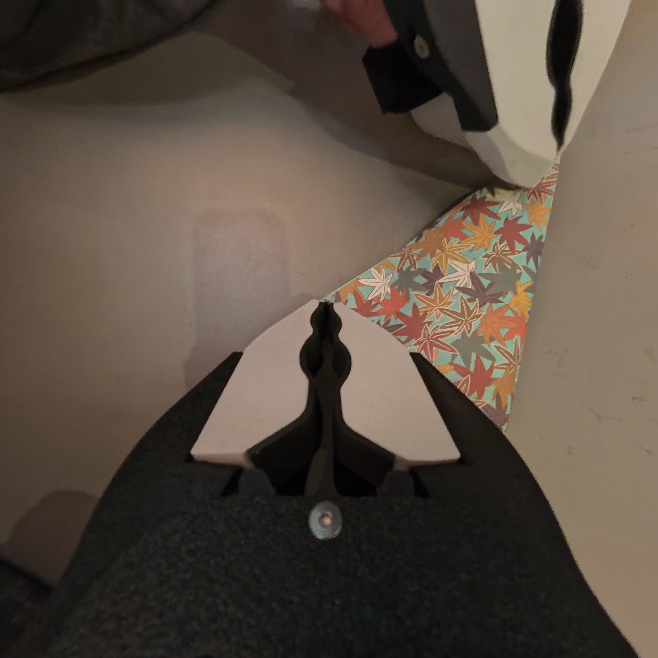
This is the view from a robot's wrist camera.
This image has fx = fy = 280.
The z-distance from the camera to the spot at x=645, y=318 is 0.141 m.
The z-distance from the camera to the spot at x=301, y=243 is 0.151 m.
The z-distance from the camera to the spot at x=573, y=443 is 0.140 m.
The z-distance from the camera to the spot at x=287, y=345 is 0.097 m.
